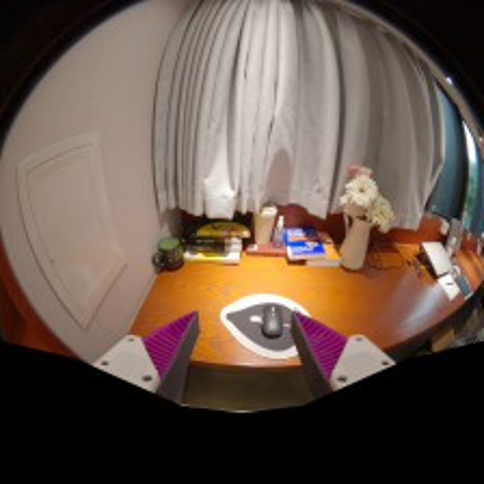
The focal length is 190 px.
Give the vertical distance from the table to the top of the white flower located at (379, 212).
About 308 mm
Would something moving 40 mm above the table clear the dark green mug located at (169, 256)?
No
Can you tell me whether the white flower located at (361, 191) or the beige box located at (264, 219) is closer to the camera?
The white flower
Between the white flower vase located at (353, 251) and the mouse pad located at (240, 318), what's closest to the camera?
The mouse pad
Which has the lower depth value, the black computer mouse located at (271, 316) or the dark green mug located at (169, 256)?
The black computer mouse
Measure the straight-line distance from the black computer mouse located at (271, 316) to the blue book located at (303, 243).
About 370 mm
